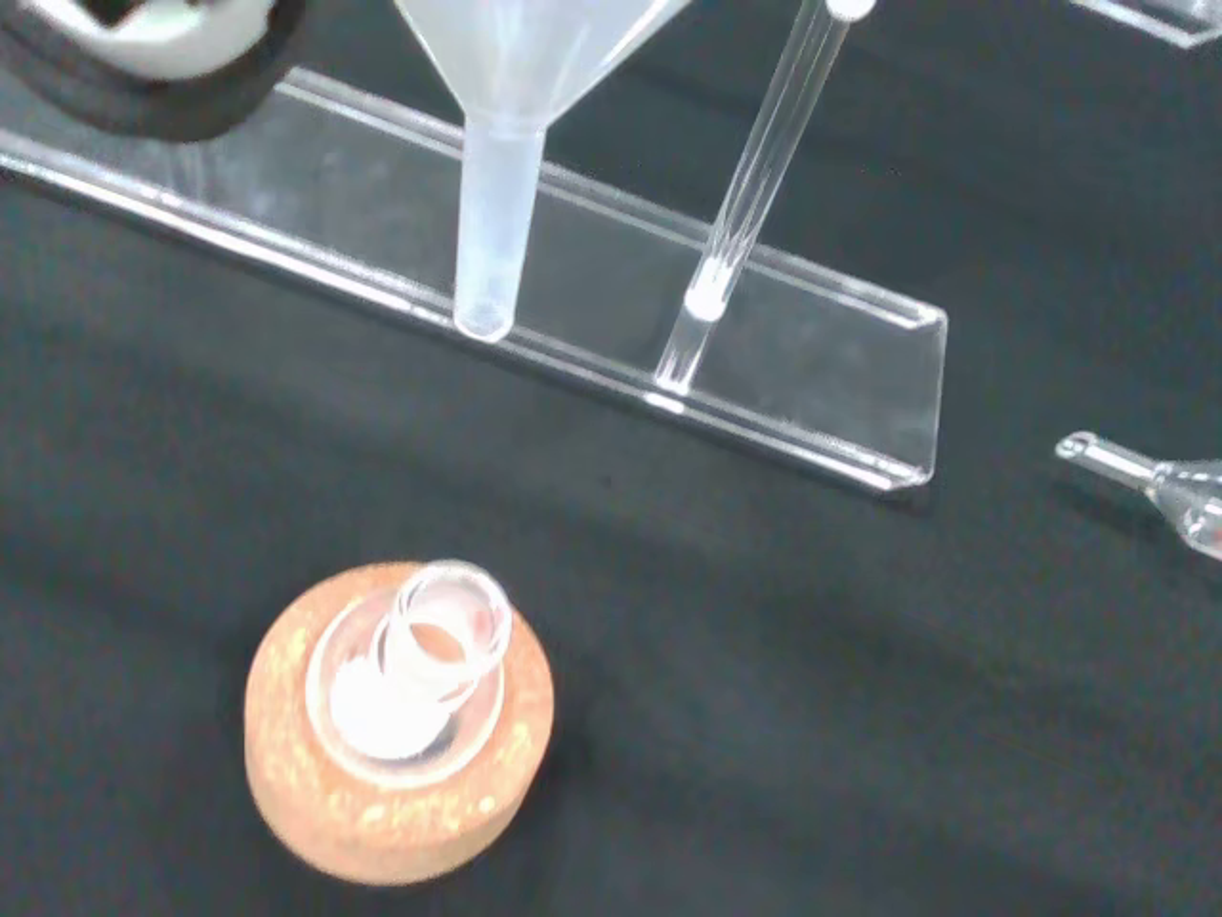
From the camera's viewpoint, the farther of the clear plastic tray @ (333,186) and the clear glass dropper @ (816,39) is the clear plastic tray.
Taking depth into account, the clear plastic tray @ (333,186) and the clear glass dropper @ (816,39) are 195 mm apart.
